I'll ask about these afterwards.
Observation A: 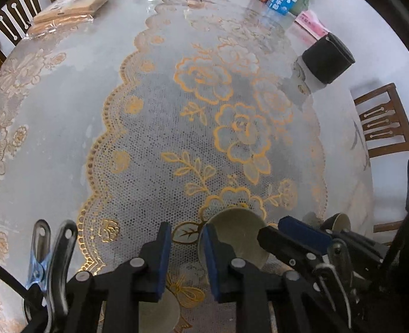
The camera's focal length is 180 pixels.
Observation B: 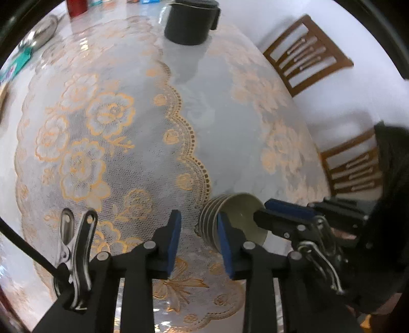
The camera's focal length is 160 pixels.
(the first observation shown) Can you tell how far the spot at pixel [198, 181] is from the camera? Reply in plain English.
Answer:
Approximately 6.5 in.
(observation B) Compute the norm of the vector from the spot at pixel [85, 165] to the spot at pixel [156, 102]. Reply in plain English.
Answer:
Around 4.9 in, point to point.
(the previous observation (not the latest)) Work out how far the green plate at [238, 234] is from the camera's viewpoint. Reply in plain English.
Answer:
It's roughly 5.4 in from the lens.
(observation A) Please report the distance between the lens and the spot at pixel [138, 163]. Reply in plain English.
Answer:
It's roughly 5.9 in from the lens.
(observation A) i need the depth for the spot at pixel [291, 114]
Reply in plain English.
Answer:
The camera is 9.2 in from the spot at pixel [291, 114].
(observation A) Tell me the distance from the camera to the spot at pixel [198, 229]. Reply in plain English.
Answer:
Maybe 6.0 in.
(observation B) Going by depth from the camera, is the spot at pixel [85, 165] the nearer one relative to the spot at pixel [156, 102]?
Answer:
yes
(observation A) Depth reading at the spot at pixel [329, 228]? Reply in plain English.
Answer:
I'd estimate 6.8 in.
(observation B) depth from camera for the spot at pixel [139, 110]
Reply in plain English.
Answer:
Roughly 7.3 in from the viewpoint.
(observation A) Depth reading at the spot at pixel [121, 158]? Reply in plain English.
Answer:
I'd estimate 5.8 in.
